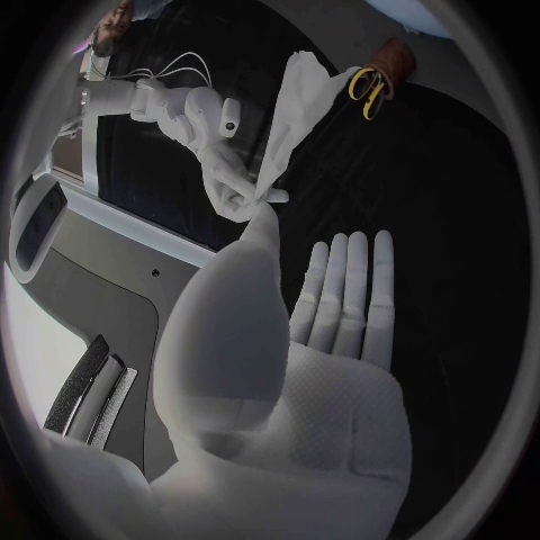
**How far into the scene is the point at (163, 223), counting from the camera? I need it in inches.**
53.9 in.

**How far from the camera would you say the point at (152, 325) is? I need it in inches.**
38.6 in.

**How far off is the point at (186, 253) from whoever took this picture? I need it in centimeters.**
146.1 cm.

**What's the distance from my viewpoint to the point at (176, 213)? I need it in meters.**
1.309 m.

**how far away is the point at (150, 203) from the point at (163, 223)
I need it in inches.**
9.4 in.

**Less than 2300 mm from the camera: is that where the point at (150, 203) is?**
Yes.

